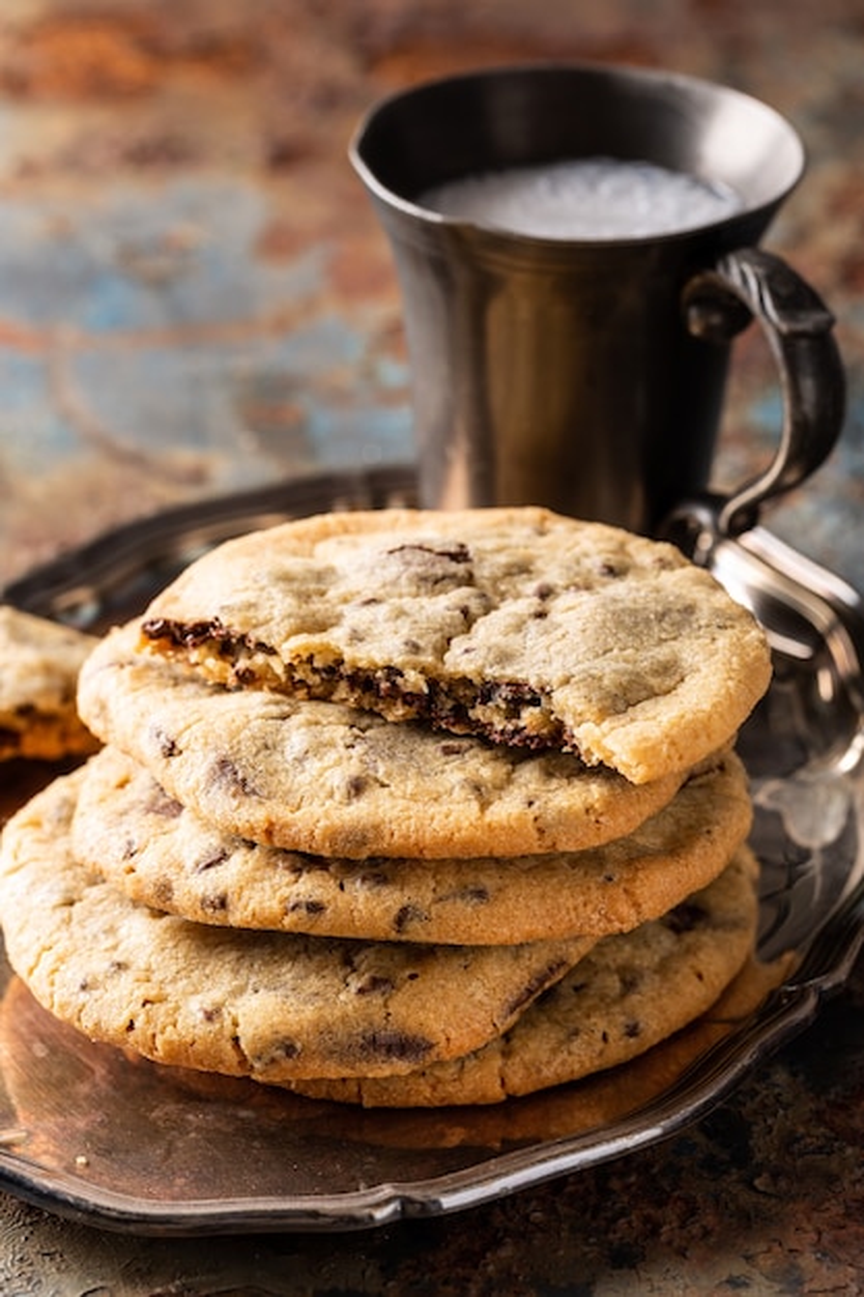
From one end to the other, the white milk in mug @ (x=585, y=199) is roughly 6cm.
The metal mug @ (x=595, y=309) has a width of 9cm.
The width across the mug handle works out to 3cm.
Tip to tip, the top cookie in stack @ (x=479, y=632) measures about 9cm.
